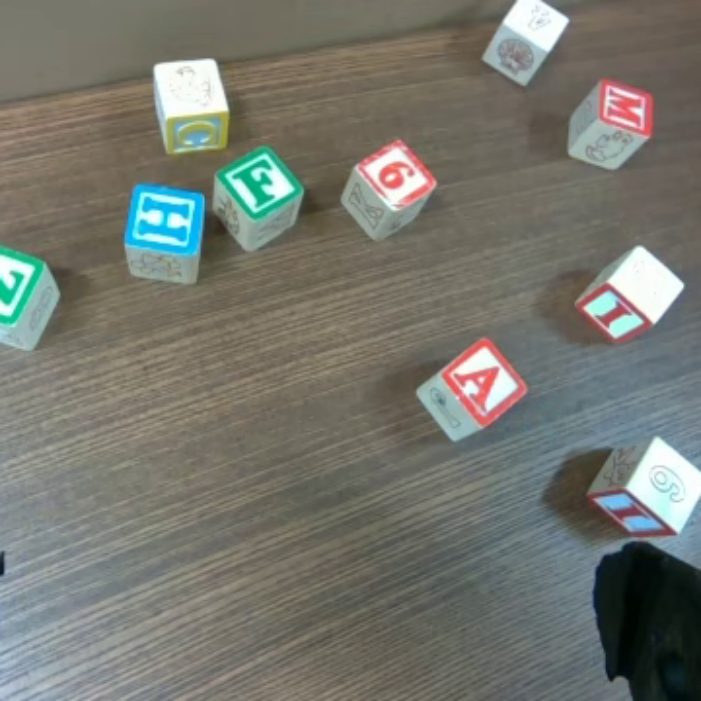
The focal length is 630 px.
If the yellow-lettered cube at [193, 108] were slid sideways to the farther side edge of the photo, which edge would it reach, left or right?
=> right
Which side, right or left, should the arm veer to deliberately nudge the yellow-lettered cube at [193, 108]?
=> left
